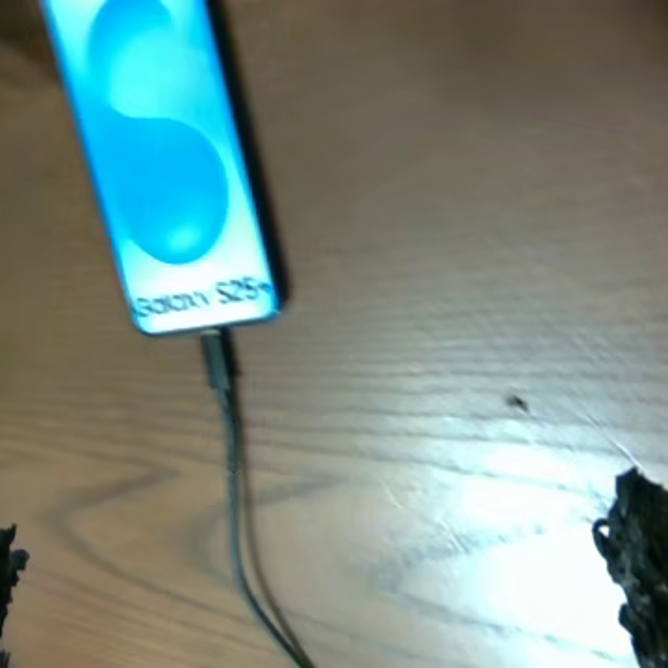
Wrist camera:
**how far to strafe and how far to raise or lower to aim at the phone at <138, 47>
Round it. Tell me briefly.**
Just 5 cm to the left and 7 cm up.

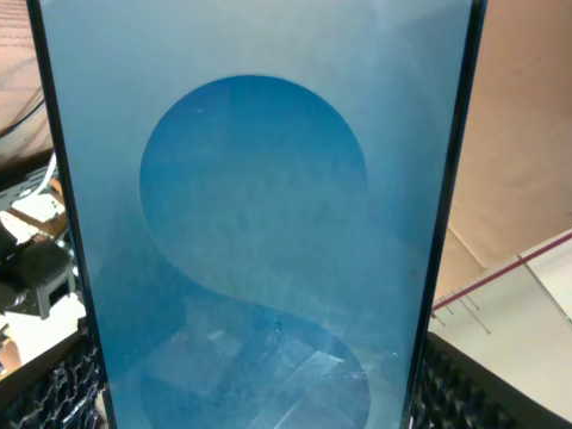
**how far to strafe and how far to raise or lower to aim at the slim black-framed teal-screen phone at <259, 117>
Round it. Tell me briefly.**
Just 0 cm to the right and 6 cm up.

